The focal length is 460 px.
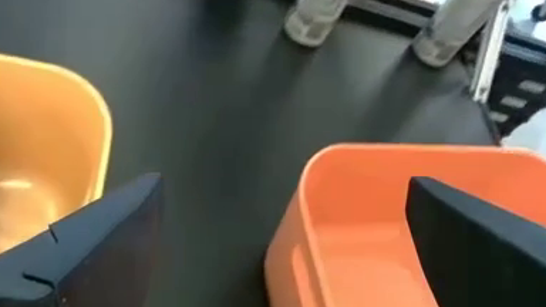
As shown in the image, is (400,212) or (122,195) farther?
(400,212)

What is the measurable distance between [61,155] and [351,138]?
0.312 m

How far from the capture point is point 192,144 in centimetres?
43.9

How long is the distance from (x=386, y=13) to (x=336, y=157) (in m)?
0.407

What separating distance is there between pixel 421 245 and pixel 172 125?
1.203 feet

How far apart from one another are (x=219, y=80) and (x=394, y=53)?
0.929ft

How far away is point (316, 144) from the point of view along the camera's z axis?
0.501 meters

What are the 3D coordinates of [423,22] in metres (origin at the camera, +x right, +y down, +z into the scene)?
(0.228, -0.201, 0.702)

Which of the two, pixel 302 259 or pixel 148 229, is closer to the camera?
pixel 148 229

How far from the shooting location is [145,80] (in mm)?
459

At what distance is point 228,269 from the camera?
1.264ft

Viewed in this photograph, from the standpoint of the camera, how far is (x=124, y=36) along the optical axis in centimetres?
48.1

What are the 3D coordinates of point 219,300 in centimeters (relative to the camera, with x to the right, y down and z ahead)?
(-4.2, 11.5, 36.9)

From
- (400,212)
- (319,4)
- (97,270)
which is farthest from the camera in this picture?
(319,4)

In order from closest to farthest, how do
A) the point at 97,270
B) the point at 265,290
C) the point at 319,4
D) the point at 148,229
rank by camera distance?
the point at 97,270, the point at 148,229, the point at 265,290, the point at 319,4

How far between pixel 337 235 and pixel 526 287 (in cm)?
37.0

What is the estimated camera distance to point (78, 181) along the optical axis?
0.328m

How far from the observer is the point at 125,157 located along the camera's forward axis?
1.325 feet

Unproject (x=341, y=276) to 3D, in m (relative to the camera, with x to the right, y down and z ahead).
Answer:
(0.060, 0.107, 0.417)

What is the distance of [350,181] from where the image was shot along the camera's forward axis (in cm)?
38.6

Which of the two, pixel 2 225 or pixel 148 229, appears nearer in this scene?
pixel 148 229

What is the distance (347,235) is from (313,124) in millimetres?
134

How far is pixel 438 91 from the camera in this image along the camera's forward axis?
0.640m
